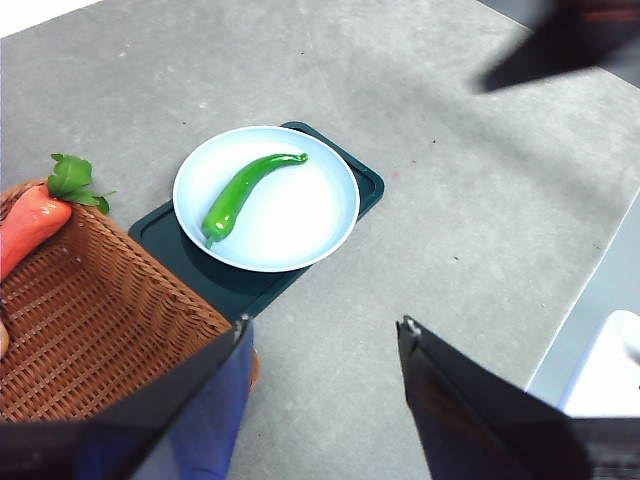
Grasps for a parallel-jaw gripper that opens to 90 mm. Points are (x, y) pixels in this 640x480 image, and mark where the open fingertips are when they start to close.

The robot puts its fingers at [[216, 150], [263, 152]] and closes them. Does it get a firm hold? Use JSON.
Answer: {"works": false, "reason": "too_narrow"}

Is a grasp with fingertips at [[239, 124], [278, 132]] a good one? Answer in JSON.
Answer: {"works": false, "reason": "slips"}

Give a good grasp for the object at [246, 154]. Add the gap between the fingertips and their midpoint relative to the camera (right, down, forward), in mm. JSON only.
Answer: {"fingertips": [[210, 196], [261, 199]], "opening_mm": 57, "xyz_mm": [-103, -48, 513]}

